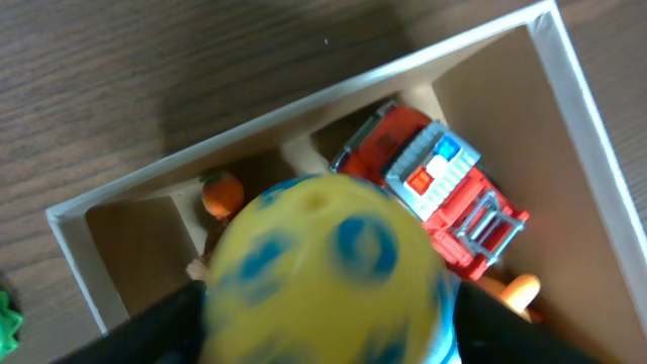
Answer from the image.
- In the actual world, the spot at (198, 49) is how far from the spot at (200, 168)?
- 3.9 inches
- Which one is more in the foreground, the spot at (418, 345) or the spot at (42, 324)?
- the spot at (418, 345)
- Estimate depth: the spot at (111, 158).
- 7.7 inches
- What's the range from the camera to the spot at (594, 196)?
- 5.1 inches
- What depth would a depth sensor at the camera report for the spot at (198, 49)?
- 7.9 inches
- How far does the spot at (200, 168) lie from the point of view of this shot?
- 5.6 inches
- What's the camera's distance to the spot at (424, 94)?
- 8.4 inches
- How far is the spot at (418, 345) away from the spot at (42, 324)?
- 9.0 inches
